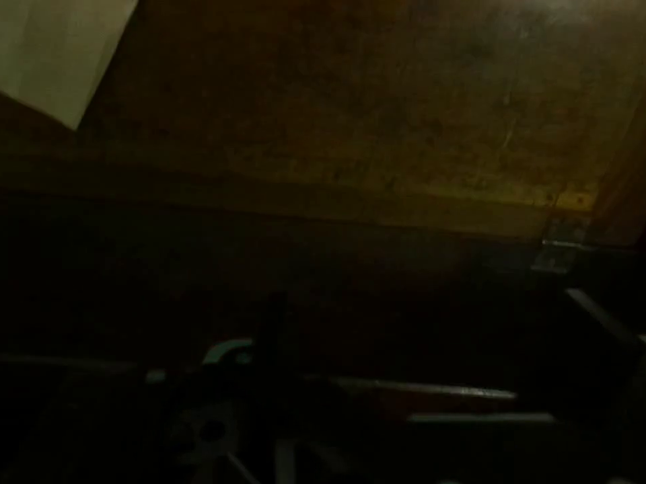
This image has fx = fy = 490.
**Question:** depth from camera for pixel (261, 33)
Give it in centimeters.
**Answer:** 38.4cm

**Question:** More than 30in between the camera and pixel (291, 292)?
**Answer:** No

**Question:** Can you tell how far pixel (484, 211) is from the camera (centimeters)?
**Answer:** 46.4cm

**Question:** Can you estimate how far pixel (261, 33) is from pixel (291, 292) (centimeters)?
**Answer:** 25.6cm

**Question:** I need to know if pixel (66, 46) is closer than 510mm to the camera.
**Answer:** Yes

